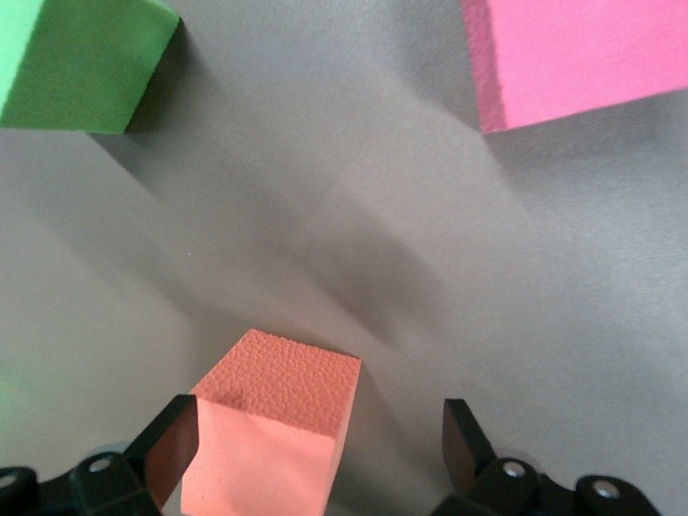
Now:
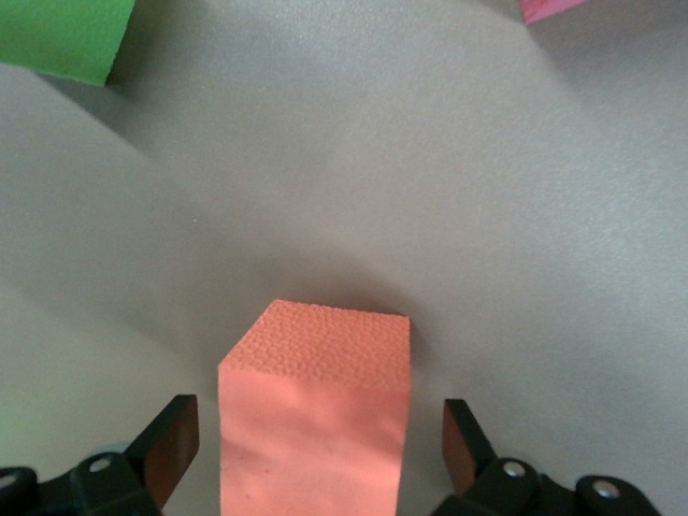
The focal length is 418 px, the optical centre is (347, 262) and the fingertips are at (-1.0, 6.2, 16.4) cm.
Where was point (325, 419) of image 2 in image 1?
[268, 447]
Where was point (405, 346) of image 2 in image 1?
[347, 391]
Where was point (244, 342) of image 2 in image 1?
[213, 372]
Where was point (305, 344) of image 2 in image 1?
[264, 380]
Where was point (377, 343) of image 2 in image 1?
[325, 385]
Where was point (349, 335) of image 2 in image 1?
[304, 374]
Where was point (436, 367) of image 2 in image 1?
[384, 406]
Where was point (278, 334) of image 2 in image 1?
[244, 367]
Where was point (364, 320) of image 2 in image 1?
[322, 360]
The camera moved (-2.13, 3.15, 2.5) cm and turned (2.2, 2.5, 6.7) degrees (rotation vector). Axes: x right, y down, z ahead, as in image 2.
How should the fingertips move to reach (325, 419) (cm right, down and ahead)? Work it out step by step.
Same point in image 1: (268, 447)
Lens distortion: small
Corrected for the turn = (268, 447) rotated by (-2.2, -2.5, -6.7) degrees = (271, 477)
Shift in y = 477 − 419 = 58 px
Pixels from centre = 477 − 262 = 215 px
Depth = (focal length × move down − pixels from centre × move ahead) / shift = (418 × 3.15 − 215 × 2.5) / 58 = (1316.7 − 537.5) / 58 = 779.2 / 58 = 13.4 cm
Right of the camera = (x − centre x) × depth / focal length = (325 − 347) × 13.4 / 418 = -0.7 cm
Down from the camera = (y − centre y) × depth / focal length = (419 − 262) × 13.4 / 418 = 5.0 cm
Offset = (right, down, depth) − fingertips = (-0.7, 5.0, 13.4) − (-1.0, 6.2, 16.4) = (0.3, -1.2, -3.0) cm
Between the fingers? maybe
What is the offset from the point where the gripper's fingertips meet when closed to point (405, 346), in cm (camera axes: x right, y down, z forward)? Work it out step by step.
Same point in image 1: (347, 391)
Lens distortion: small
Corrected for the turn = (347, 391) rotated by (-2.2, -2.5, -6.7) degrees = (345, 409)
Shift in y = 409 − 346 = 63 px
Pixels from centre = 409 − 262 = 147 px
Depth = (focal length × move down − pixels from centre × move ahead) / shift = (418 × 3.15 − 147 × 2.5) / 63 = (1316.7 − 367.5) / 63 = 949.2 / 63 = 15.1 cm
Right of the camera = (x − centre x) × depth / focal length = (405 − 347) × 15.1 / 418 = 2.1 cm
Down from the camera = (y − centre y) × depth / focal length = (346 − 262) × 15.1 / 418 = 3.0 cm
Offset = (right, down, depth) − fingertips = (2.1, 3.0, 15.1) − (-1.0, 6.2, 16.4) = (3.1, -3.2, -1.3) cm
Between the fingers? no
